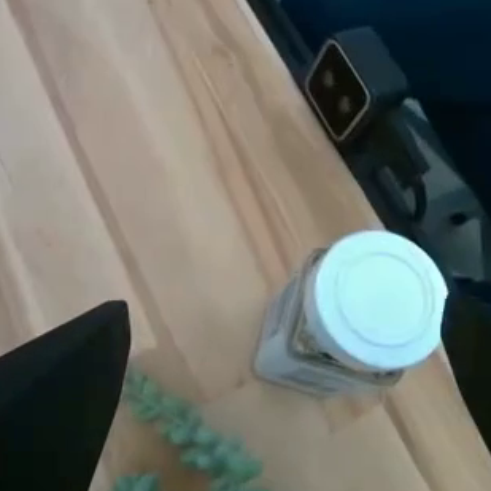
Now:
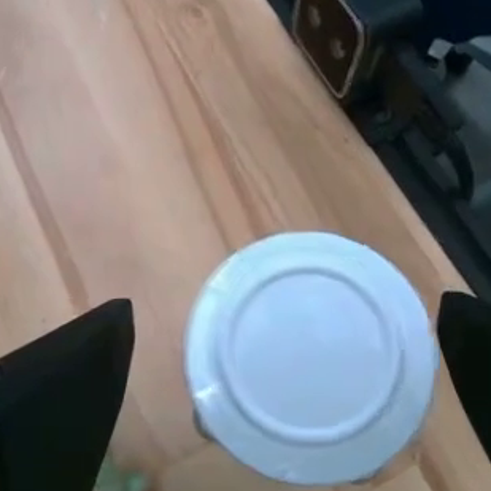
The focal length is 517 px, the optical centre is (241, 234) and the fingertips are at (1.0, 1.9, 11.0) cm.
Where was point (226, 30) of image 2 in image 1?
[249, 74]
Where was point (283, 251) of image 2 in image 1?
[367, 240]
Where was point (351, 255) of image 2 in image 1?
[407, 247]
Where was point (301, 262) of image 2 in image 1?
[379, 249]
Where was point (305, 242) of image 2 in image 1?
[377, 237]
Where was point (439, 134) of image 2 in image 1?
[408, 175]
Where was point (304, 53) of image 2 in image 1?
[310, 102]
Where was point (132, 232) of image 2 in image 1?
[177, 226]
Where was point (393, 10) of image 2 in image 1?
[389, 85]
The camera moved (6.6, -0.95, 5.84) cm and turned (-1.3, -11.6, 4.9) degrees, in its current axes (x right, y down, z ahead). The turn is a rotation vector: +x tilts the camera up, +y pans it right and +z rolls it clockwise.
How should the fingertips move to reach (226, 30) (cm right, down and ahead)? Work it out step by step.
In image 1: (249, 74)
Lens distortion: small
Corrected for the turn = (249, 74) rotated by (1.3, 11.6, -4.9) degrees = (341, 53)
Disparity in x = 341 - 226 = 115 px
Pixels from centre = 341 - 241 = 100 px
Depth = (focal length * move right - pixels from centre * move ahead) / disparity = (517 * 6.6 - 100 * 5.84) / 115 = (3412.2 - 584) / 115 = 2828.2 / 115 = 24.6 cm
Right of the camera = (x - centre x) * depth / focal length = (226 - 241) * 24.6 / 517 = -0.7 cm
Down from the camera = (y - centre y) * depth / focal length = (30 - 234) * 24.6 / 517 = -9.7 cm
Offset = (right, down, depth) - fingertips = (-0.7, -9.7, 24.6) - (1.0, 1.9, 11.0) = (-1.7, -11.6, 13.6) cm
Between the fingers? no
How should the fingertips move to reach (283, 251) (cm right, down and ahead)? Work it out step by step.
In image 1: (367, 240)
Lens distortion: small
Corrected for the turn = (367, 240) rotated by (1.3, 11.6, -4.9) degrees = (485, 212)
Disparity in x = 485 - 283 = 202 px
Pixels from centre = 485 - 241 = 244 px
Depth = (focal length * move right - pixels from centre * move ahead) / disparity = (517 * 6.6 - 244 * 5.84) / 202 = (3412.2 - 1424.96) / 202 = 1987.24 / 202 = 9.8 cm
Right of the camera = (x - centre x) * depth / focal length = (283 - 241) * 9.8 / 517 = 0.8 cm
Down from the camera = (y - centre y) * depth / focal length = (251 - 234) * 9.8 / 517 = 0.3 cm
Offset = (right, down, depth) - fingertips = (0.8, 0.3, 9.8) - (1.0, 1.9, 11.0) = (-0.2, -1.6, -1.2) cm
Between the fingers? no
